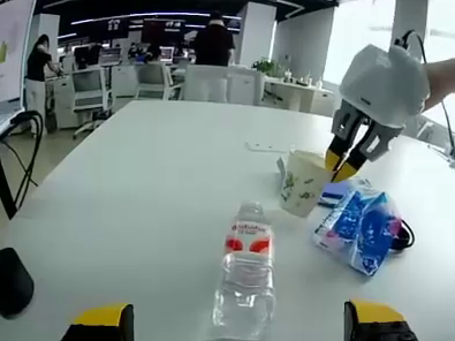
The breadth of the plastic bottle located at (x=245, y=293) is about 4.6 cm.
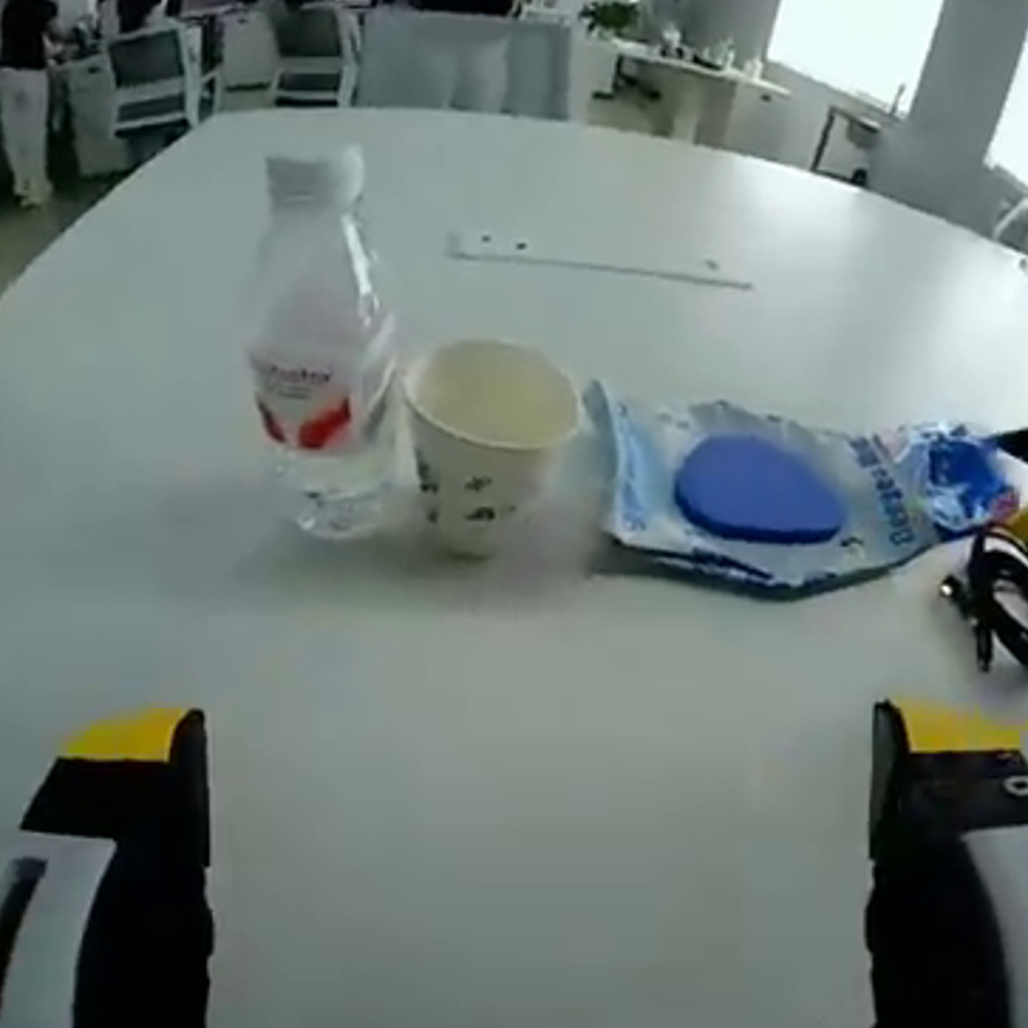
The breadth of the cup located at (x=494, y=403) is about 6.3 cm.
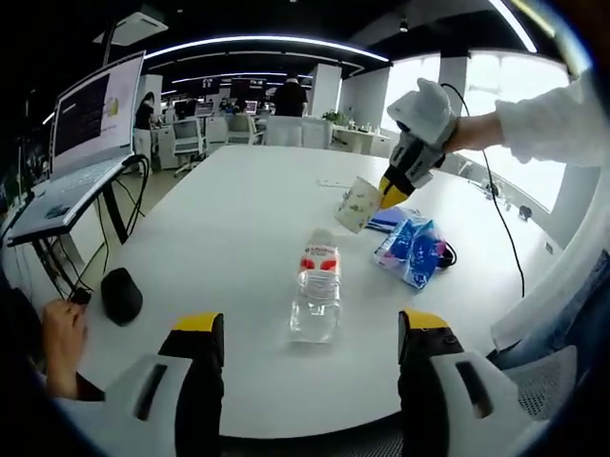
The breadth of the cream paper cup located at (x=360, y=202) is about 5.6 cm.
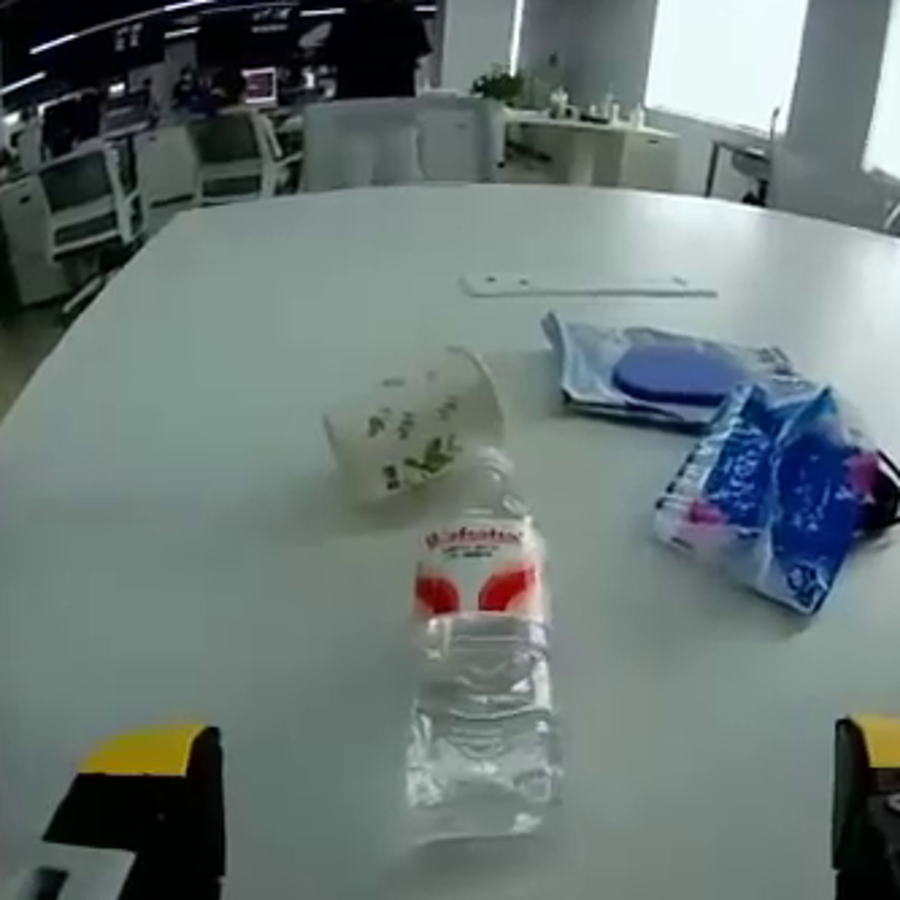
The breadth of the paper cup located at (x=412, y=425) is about 5.5 cm.
